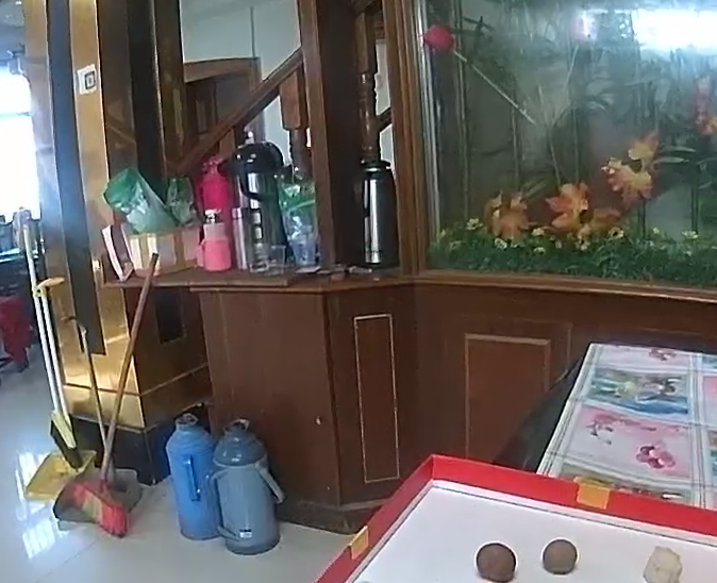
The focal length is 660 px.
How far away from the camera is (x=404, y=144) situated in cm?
170.2

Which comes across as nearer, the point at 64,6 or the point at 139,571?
the point at 139,571

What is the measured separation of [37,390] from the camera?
3331 mm

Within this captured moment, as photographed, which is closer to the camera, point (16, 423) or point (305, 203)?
point (305, 203)

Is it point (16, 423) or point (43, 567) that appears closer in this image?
point (43, 567)

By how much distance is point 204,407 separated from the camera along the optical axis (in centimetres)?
224.8

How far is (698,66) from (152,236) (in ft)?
5.29

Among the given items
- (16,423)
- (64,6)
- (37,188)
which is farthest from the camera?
(16,423)

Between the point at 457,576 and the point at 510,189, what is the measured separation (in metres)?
1.38

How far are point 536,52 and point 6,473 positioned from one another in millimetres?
2422

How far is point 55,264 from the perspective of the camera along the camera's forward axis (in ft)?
7.28

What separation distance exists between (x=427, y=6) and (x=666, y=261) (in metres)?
0.90

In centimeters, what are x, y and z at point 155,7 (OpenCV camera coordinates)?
(-71.0, -106.2, 216.2)

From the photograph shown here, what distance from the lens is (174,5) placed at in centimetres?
224.1

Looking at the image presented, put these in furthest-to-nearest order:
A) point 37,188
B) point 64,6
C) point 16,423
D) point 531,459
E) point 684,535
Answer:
point 16,423 > point 37,188 > point 64,6 > point 531,459 > point 684,535

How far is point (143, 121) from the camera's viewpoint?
216.5 cm

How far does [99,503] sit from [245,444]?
23.88 inches

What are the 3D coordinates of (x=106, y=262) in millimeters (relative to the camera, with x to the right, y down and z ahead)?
(-824, -119, 2063)

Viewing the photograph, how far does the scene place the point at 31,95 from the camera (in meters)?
2.14

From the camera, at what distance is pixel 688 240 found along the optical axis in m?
1.49

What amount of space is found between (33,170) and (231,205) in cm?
84.6

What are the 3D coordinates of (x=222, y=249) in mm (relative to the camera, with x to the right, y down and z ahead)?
(-402, -132, 1941)

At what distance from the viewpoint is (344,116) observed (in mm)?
1822
